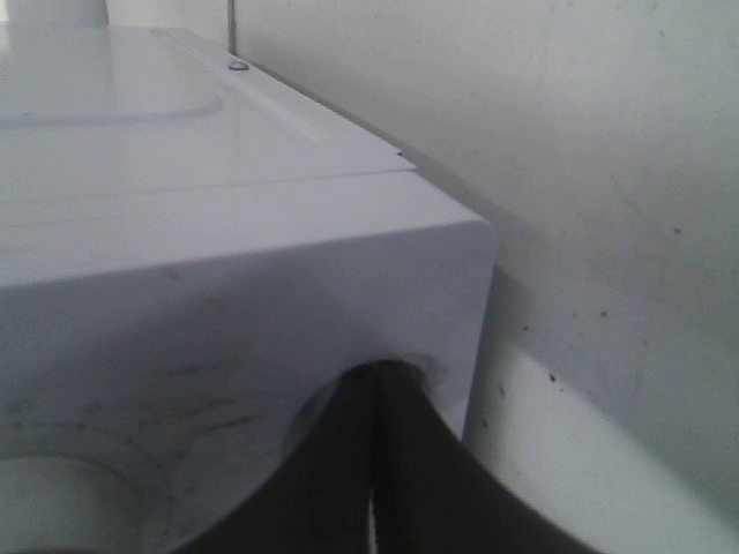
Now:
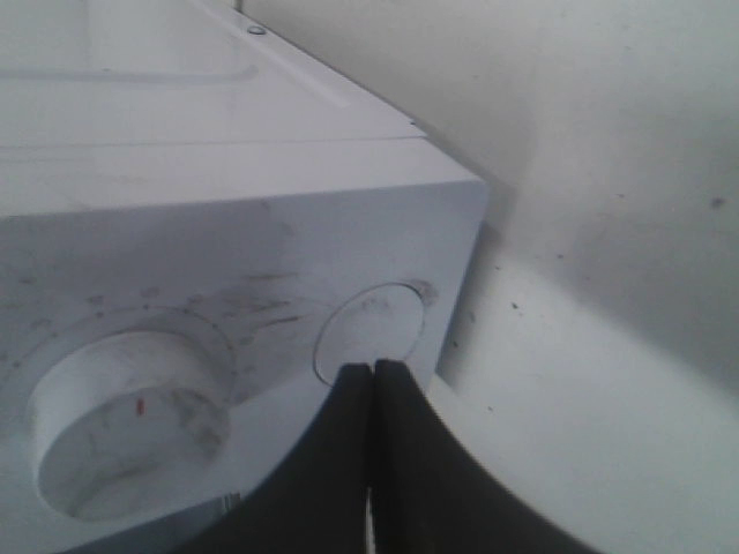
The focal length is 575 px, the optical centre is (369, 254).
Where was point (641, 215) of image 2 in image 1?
[711, 253]
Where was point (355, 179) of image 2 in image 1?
[311, 231]
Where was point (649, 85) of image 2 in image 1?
[702, 75]
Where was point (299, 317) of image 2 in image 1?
[252, 418]
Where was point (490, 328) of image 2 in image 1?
[524, 405]
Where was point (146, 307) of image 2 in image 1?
[19, 426]
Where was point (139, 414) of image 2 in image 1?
out of view
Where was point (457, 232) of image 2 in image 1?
[462, 289]
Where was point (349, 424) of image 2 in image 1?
on the gripper
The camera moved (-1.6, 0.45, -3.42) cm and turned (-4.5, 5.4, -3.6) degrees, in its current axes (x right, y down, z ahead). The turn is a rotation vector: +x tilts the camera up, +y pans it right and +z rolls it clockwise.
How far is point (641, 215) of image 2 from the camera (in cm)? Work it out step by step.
Same point in image 1: (711, 253)
Lens distortion: small
With the camera's turn undone = (711, 253) rotated by (4.5, -5.4, 3.6) degrees = (643, 228)
Shift in y = 228 − 215 = 13 px
Pixels from centre = 228 − 254 = -26 px
Depth = (focal length × move down − pixels from centre × move ahead) / shift = (575 × 0.45 − (-26) × (-3.42)) / 13 = (258.75 − 88.92) / 13 = 169.83 / 13 = 13.1 cm
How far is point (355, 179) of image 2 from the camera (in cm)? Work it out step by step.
Same point in image 1: (311, 231)
Lens distortion: small
With the camera's turn undone = (311, 231) rotated by (4.5, -5.4, 3.6) degrees = (258, 179)
Shift in x = 258 − 355 = -97 px
Pixels from centre = 258 − 369 = -111 px
Depth = (focal length × move right − pixels from centre × move ahead) / shift = (575 × (-1.6) − (-111) × (-3.42)) / (-97) = (-920 − 379.62) / (-97) = -1299.62 / (-97) = 13.4 cm
